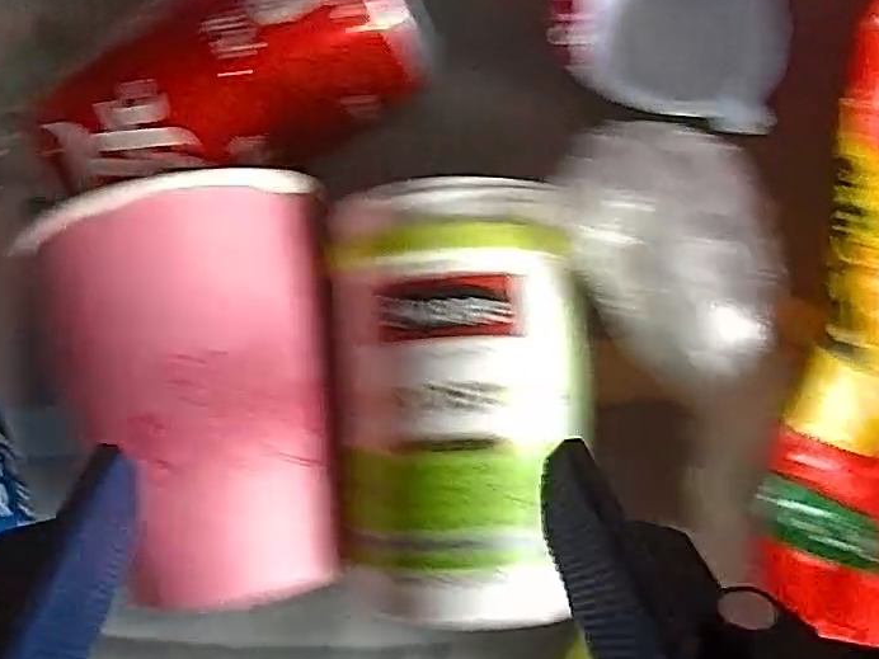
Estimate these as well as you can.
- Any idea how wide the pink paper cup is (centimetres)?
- ~5.6 cm
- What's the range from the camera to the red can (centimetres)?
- ~17.0 cm
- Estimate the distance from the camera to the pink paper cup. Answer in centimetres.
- ~15.0 cm
